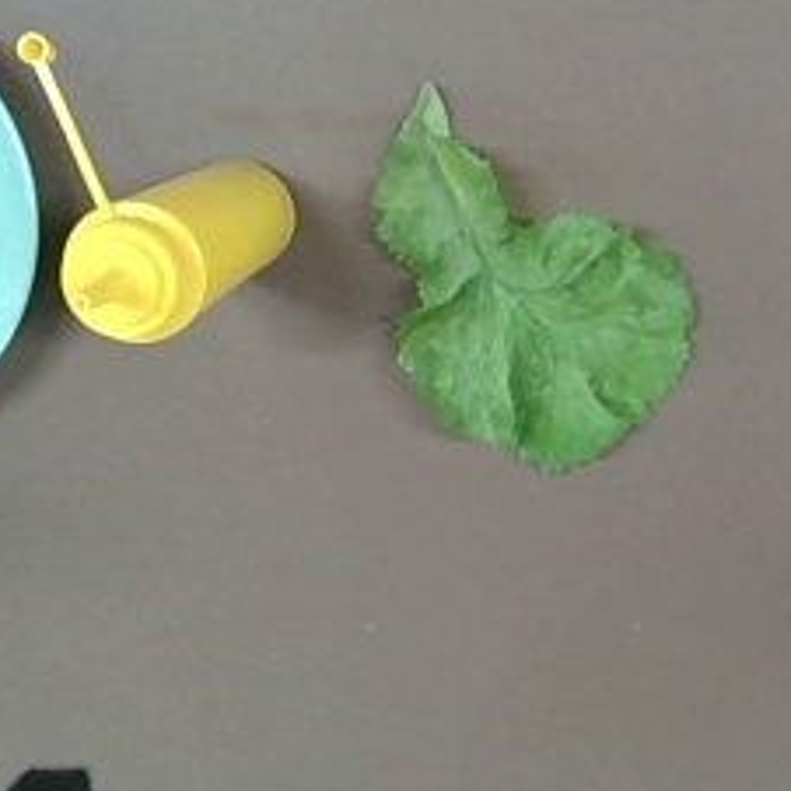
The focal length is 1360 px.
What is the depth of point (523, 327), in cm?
57.4
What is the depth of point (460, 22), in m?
0.56
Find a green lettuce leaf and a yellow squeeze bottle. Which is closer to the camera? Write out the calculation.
Green lettuce leaf: at (551, 330), depth ≈ 57.5 cm
Yellow squeeze bottle: at (152, 257), depth ≈ 43.1 cm
Depths: 43.1 < 57.5
Answer: yellow squeeze bottle
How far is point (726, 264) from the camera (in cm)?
57.8
